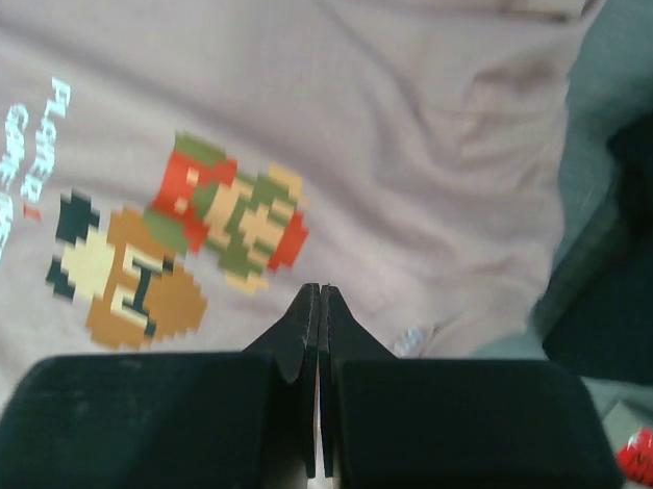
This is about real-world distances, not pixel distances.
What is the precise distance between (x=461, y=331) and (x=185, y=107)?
0.717 ft

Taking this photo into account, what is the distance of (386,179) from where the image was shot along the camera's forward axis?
236mm

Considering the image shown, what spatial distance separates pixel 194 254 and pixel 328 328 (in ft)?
0.61

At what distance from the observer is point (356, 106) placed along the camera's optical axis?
0.23 metres

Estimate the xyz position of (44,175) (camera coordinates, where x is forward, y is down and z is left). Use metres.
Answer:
(0.263, -0.045, 0.184)

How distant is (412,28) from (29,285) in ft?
0.99

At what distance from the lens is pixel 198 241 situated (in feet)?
0.86

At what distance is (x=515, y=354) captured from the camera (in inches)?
10.35

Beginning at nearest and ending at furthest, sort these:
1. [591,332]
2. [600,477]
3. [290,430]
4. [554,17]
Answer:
1. [600,477]
2. [290,430]
3. [554,17]
4. [591,332]

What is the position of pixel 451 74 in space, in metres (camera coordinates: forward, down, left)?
(0.214, -0.090, -0.066)

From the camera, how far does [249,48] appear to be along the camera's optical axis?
0.23 metres

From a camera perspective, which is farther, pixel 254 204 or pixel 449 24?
pixel 254 204

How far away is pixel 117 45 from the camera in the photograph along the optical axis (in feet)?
0.78

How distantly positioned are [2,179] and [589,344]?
38.0 centimetres

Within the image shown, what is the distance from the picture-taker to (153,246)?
26.6 cm

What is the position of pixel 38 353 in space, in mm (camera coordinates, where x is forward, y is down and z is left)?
(302, 81, 215)

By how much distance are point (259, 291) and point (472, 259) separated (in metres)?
0.13

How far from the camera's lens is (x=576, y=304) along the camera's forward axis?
8.92 inches

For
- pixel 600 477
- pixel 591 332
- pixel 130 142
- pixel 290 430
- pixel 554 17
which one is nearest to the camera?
pixel 600 477

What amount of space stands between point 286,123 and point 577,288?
20.2 centimetres

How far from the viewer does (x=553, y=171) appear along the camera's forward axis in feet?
0.74

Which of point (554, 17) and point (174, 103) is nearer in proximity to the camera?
point (554, 17)

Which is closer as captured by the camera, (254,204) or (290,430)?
(290,430)
